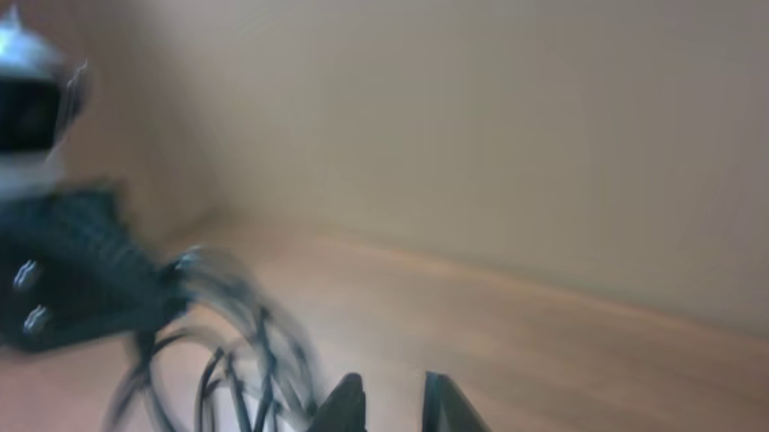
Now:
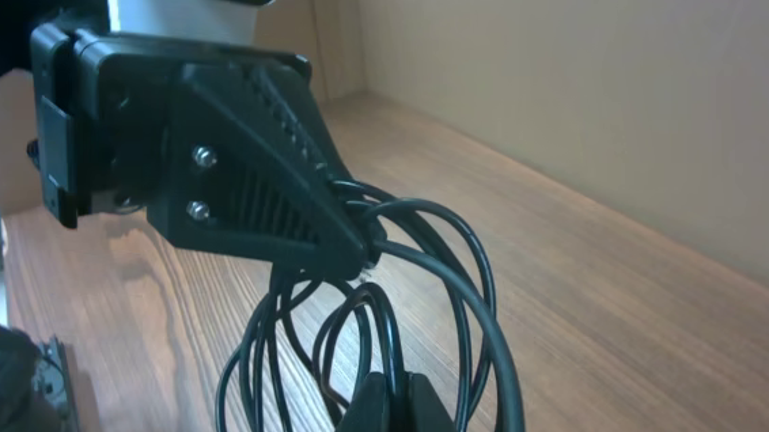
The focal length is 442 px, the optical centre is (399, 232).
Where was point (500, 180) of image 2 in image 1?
[362, 261]
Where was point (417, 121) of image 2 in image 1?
[274, 224]
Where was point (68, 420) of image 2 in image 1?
out of view
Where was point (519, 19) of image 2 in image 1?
[339, 122]
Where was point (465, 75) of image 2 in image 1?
[307, 175]
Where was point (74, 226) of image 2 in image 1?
moved
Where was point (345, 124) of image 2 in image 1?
[202, 243]
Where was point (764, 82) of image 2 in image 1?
[530, 143]
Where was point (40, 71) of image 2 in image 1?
moved
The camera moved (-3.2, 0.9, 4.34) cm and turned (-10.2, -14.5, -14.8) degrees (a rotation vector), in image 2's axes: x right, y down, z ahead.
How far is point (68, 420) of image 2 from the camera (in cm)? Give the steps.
In image 1: out of view, so can't triangulate
Estimated depth ≈ 45.0 cm
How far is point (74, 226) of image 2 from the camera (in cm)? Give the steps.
In image 1: it moved, so can't triangulate
Estimated depth ≈ 14.7 cm
